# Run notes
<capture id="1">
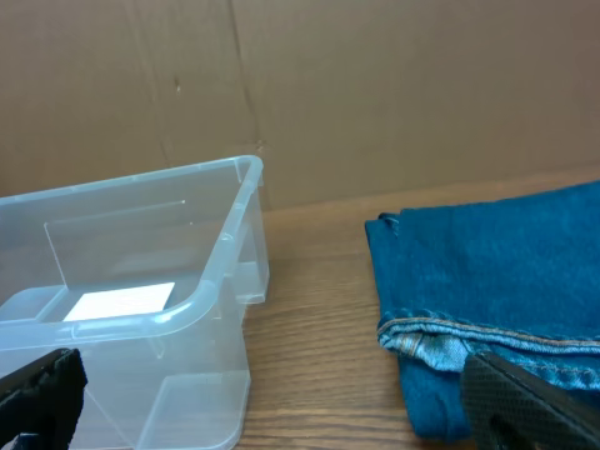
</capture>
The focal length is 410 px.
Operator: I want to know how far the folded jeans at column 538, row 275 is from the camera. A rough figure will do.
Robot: Looking through the camera, the folded jeans at column 538, row 275 are about 326 millimeters away.
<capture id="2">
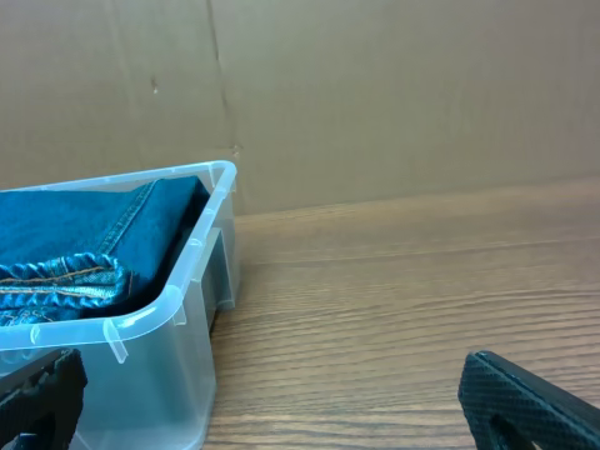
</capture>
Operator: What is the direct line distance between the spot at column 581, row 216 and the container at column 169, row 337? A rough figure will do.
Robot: The segment joining the spot at column 581, row 216 and the container at column 169, row 337 has a length of 526 millimeters.
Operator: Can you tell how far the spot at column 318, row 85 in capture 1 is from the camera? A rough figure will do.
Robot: From the lens, the spot at column 318, row 85 in capture 1 is about 575 millimeters away.
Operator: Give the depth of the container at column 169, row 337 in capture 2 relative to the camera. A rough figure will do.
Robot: The container at column 169, row 337 in capture 2 sits 222 millimeters from the camera.
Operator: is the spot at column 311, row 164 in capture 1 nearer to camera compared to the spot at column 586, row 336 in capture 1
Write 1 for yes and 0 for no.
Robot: 0
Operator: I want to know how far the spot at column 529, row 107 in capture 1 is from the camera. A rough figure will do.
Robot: The spot at column 529, row 107 in capture 1 appears at a camera distance of 579 millimeters.
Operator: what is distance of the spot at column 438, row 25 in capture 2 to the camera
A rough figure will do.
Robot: The z-distance from the camera to the spot at column 438, row 25 in capture 2 is 546 millimeters.
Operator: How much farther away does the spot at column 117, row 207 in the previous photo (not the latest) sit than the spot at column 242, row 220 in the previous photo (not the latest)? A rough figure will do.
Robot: Depth-wise, the spot at column 117, row 207 in the previous photo (not the latest) exceeds the spot at column 242, row 220 in the previous photo (not the latest) by 164 millimeters.
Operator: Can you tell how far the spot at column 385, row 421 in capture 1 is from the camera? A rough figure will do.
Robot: By my estimate, the spot at column 385, row 421 in capture 1 is 289 millimeters from the camera.
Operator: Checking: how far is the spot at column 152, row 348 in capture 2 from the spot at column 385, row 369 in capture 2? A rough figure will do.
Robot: distance from the spot at column 152, row 348 in capture 2 to the spot at column 385, row 369 in capture 2 is roughly 200 millimeters
